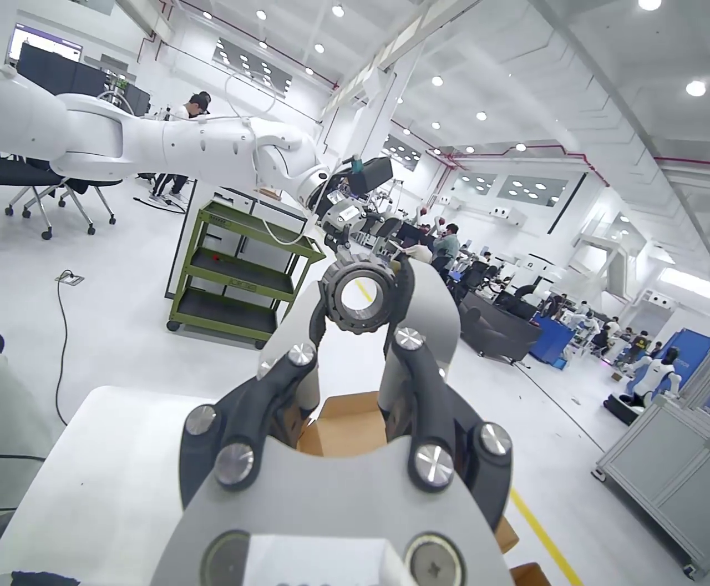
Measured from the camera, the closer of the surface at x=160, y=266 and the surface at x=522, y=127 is the surface at x=160, y=266.
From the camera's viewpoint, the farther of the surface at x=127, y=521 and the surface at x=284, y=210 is the surface at x=284, y=210.
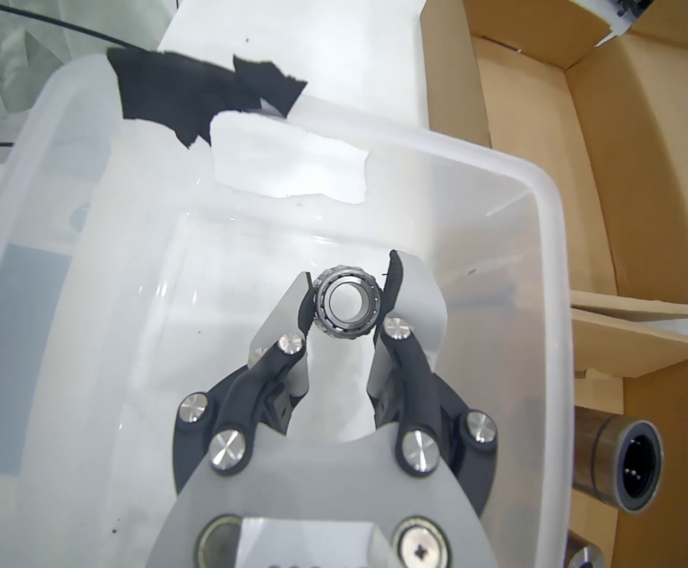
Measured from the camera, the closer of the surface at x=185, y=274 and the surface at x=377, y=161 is the surface at x=377, y=161.
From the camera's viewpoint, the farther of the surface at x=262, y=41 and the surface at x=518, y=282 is the surface at x=262, y=41.
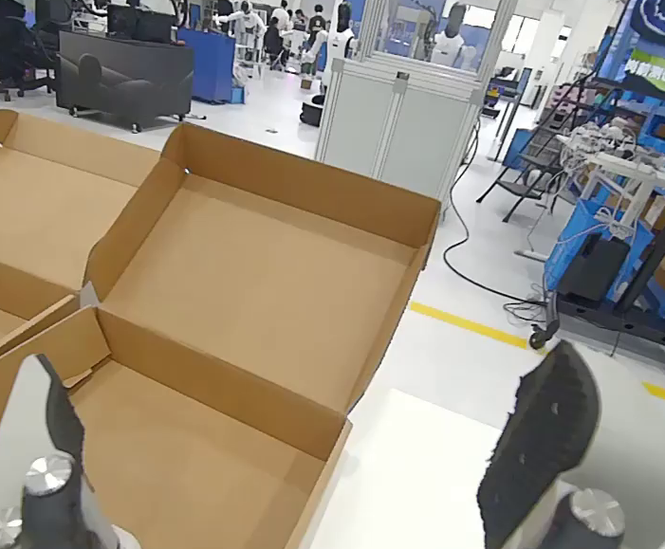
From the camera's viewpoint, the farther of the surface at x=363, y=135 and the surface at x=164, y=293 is the surface at x=363, y=135.
